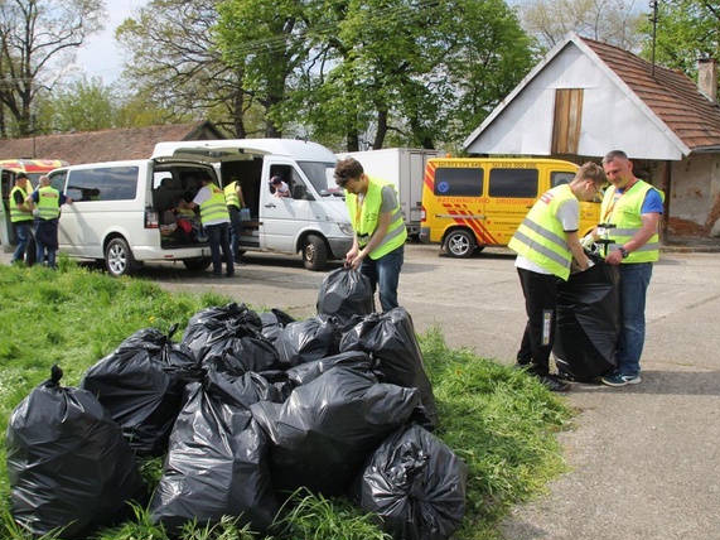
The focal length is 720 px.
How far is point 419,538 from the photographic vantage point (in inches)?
115

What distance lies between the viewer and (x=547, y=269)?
5.20 meters

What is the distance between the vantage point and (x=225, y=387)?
3.32 meters

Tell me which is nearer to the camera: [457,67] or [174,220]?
[174,220]

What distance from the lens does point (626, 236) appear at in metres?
5.52

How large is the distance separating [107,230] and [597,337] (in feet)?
27.8

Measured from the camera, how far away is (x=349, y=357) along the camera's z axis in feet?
11.9

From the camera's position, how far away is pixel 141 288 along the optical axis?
301 inches

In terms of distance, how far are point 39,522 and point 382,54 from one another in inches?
1054

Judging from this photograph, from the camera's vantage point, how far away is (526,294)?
5.39 meters

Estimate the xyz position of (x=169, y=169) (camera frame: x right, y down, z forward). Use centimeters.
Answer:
(-313, -165, 1178)

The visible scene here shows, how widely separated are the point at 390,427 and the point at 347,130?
27221 millimetres

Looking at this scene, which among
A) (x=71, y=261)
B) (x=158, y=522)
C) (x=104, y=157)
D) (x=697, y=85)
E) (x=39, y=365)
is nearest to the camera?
(x=158, y=522)

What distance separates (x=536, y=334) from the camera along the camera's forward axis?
5.33 m

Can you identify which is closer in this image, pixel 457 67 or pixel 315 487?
pixel 315 487

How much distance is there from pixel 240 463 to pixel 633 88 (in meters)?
19.6

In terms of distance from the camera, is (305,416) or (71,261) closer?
(305,416)

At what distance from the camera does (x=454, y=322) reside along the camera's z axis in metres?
7.93

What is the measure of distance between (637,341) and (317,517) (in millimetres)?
3373

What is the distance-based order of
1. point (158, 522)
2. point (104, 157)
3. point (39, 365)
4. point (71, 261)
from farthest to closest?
point (104, 157) → point (71, 261) → point (39, 365) → point (158, 522)

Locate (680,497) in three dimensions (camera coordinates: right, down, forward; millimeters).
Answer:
(1562, 1113, 3622)

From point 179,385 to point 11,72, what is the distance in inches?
2132

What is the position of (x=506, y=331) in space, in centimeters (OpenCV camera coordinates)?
(149, 62, 748)
